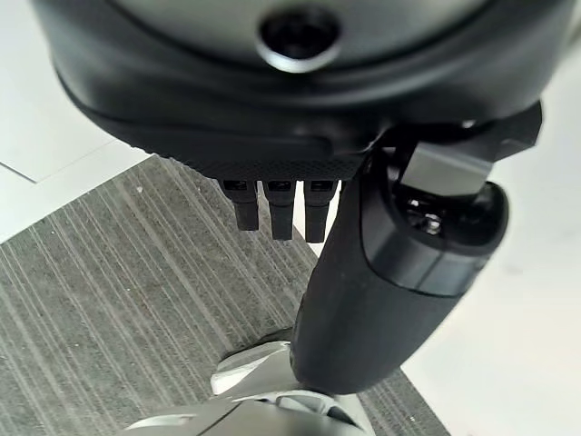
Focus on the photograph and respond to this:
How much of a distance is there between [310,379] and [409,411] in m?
0.570

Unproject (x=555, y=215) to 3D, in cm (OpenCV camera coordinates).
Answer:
(15.6, -0.9, 16.9)

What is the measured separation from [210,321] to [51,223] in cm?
37.6

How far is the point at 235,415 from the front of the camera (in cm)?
11.6

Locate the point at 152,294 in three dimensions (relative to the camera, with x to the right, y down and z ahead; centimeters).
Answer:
(-30.3, 12.8, 54.4)

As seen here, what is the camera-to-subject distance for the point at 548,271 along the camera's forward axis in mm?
179

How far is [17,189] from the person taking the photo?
18.36 inches

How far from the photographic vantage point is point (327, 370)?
3.75 inches

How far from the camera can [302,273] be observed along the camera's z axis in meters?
0.584

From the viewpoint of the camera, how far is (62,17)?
0.039 metres

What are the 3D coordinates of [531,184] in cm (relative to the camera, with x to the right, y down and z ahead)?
(15.4, -3.1, 18.5)

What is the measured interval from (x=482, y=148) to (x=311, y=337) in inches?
2.72

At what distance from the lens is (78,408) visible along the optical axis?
0.495m

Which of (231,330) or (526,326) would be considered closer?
(526,326)

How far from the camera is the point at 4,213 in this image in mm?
488

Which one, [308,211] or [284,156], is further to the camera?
[308,211]

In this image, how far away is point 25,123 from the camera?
0.386m

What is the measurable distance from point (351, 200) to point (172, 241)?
57.8 cm

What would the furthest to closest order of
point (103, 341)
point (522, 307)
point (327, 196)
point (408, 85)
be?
point (103, 341) → point (522, 307) → point (327, 196) → point (408, 85)

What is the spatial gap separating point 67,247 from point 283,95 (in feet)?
2.241

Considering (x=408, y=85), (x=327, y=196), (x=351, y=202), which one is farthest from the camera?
(x=327, y=196)

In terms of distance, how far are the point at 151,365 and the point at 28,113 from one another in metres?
0.457

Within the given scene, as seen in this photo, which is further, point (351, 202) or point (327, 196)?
point (327, 196)
